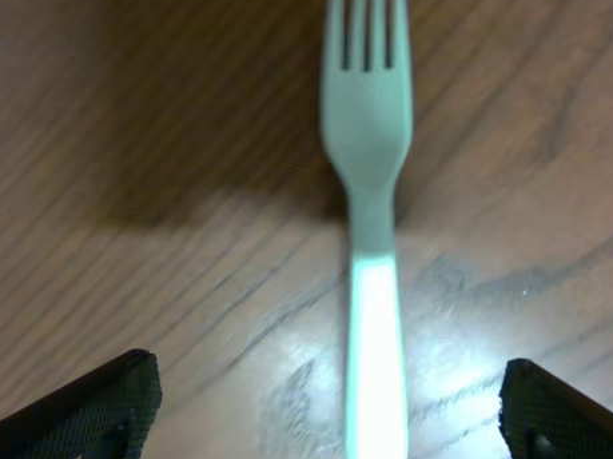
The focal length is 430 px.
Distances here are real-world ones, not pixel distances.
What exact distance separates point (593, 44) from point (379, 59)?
6.4 centimetres

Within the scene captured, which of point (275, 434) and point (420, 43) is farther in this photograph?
point (275, 434)

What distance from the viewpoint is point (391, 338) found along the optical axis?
14.3cm

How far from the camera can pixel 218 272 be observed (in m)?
0.14

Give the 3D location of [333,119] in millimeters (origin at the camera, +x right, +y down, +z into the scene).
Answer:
(8, -32, 127)

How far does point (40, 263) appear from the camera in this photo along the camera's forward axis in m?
0.14

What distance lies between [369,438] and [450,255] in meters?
0.07

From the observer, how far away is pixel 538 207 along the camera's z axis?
13.4 centimetres

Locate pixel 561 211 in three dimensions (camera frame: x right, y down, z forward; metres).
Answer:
(0.082, -0.006, 0.134)

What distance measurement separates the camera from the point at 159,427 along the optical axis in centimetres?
15.6

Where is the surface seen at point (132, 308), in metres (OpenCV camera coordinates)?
(-0.057, 0.026, 0.146)

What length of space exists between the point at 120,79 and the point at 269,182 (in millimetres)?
53

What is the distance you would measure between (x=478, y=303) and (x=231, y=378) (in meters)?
0.09

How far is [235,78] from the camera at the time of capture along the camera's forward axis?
5.10 inches

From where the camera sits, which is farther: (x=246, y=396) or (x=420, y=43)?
(x=246, y=396)

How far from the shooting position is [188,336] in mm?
148

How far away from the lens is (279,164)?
134 mm

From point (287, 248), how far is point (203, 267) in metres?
0.03

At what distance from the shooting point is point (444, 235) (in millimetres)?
137

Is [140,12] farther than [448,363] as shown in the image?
No
